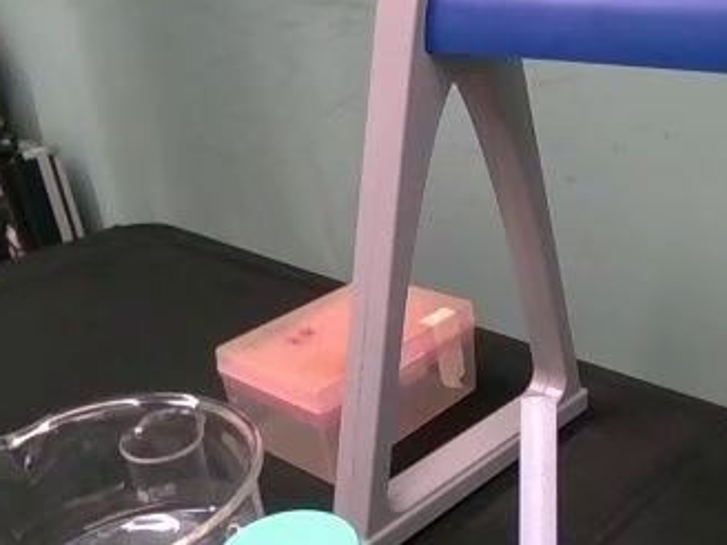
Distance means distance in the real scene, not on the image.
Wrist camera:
* **Euclidean distance the point at <162, 382> to the point at <109, 149>:** 1.138 m
* **depth to the point at <692, 302>:** 0.751 m
* **the point at <725, 481> observed depth:** 0.385 m
* **the point at <632, 125> depth estimate:** 0.736 m
* **extra camera distance the point at <590, 271> compared to the point at <162, 382>:** 0.274 m
* **viewer distance to the point at <109, 149>:** 1.612 m
* **lens-to-point at <38, 258> distance:** 0.805 m
